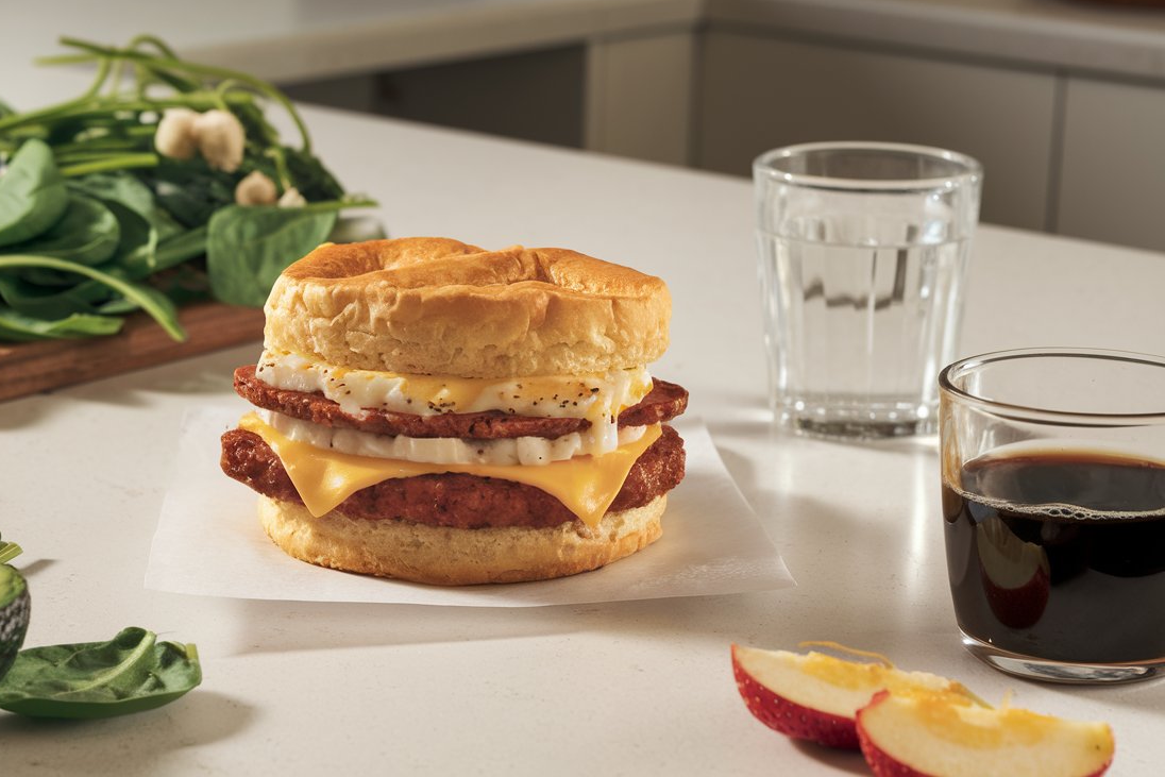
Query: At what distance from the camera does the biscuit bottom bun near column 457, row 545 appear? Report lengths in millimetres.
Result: 603 mm
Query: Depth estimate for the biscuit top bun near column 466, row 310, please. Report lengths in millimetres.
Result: 595 mm
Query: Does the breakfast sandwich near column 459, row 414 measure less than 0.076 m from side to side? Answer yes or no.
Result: no
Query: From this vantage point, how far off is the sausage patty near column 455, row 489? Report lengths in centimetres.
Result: 60.0 cm
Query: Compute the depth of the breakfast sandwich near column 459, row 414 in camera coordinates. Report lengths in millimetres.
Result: 599 mm
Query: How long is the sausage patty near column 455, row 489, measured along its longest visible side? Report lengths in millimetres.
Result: 106 mm
